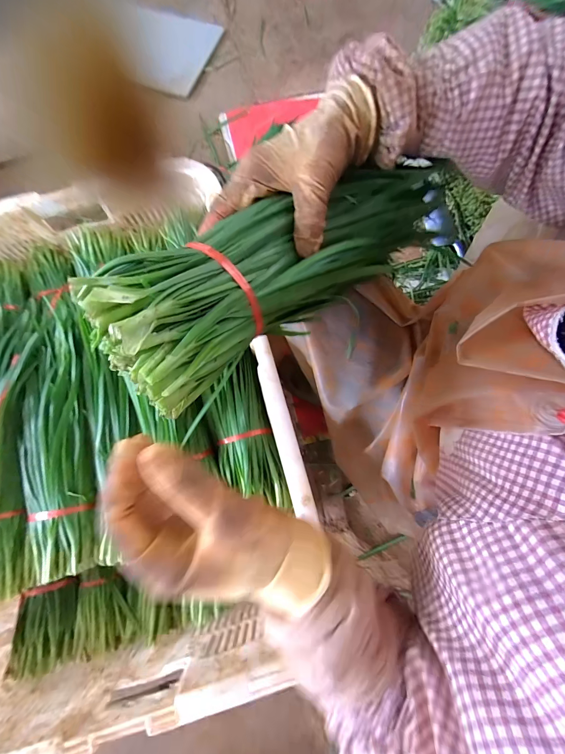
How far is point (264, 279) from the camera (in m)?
0.209
